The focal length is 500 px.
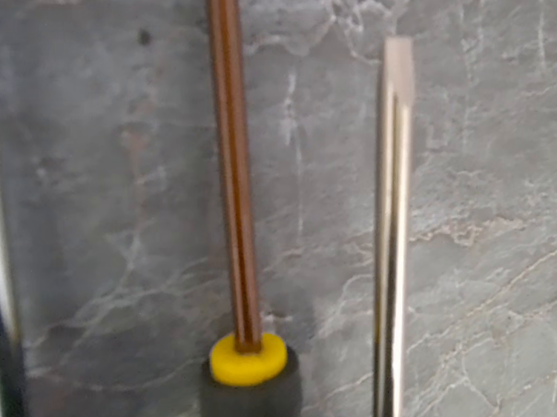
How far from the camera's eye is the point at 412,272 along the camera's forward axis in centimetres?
11.3

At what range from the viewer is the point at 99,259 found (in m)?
0.090

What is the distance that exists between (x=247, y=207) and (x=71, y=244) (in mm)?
28

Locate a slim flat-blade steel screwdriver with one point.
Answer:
(394, 255)

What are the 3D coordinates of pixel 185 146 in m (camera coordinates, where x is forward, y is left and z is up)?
(0.089, 0.015, 0.010)

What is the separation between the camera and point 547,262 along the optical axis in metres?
0.129

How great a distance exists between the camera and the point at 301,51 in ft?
0.296

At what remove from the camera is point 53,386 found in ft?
0.308

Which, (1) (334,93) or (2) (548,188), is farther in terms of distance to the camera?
(2) (548,188)

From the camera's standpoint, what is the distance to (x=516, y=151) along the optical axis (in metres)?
0.113

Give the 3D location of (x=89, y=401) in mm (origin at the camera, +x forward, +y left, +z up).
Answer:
(97, 33, -32)

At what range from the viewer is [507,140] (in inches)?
4.39

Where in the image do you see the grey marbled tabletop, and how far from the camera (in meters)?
(509, 24), 0.102 meters

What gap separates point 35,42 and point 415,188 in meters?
0.072

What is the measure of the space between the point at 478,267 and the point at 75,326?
0.089 meters

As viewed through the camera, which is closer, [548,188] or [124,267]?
[124,267]

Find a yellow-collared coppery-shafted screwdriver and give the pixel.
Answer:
(227, 101)

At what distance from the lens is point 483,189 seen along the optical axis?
113mm

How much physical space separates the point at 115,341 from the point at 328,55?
61 millimetres

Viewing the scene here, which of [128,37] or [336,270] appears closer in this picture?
[128,37]
